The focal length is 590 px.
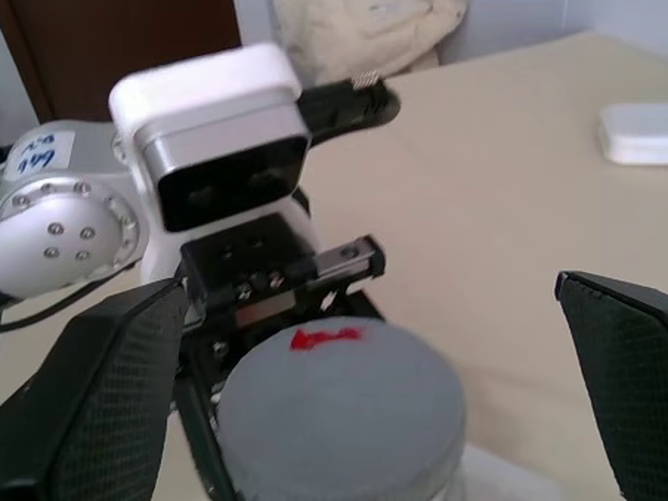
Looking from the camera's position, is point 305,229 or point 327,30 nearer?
point 305,229

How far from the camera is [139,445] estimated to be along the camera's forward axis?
0.077 meters

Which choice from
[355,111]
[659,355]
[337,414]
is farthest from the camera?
[355,111]

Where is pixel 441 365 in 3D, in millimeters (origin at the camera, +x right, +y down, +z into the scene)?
(23, 25, 124)

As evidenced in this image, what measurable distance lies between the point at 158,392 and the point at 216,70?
85mm

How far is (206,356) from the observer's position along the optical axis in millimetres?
171

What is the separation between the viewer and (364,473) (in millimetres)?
105

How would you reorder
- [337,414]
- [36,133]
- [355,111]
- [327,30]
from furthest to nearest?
1. [327,30]
2. [36,133]
3. [355,111]
4. [337,414]

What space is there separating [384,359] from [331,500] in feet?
0.111

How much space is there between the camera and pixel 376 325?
136 millimetres

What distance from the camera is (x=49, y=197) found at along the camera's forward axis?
223 mm

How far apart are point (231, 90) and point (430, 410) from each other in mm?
87

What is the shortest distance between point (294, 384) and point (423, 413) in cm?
2.8

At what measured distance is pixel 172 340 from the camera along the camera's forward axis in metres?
0.094

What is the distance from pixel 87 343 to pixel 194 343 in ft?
0.331

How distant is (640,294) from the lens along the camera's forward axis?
83 mm

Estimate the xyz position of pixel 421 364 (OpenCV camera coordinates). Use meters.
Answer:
(0.019, 0.024, 0.125)

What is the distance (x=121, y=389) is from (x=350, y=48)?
111.7 cm

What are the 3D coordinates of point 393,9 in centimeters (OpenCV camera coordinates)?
(11.6, -47.1, 112.6)

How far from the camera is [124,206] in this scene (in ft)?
0.759

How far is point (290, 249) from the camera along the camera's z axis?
0.605 ft

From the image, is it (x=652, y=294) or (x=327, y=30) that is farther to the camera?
(x=327, y=30)

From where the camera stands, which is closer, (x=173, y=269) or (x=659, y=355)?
(x=659, y=355)
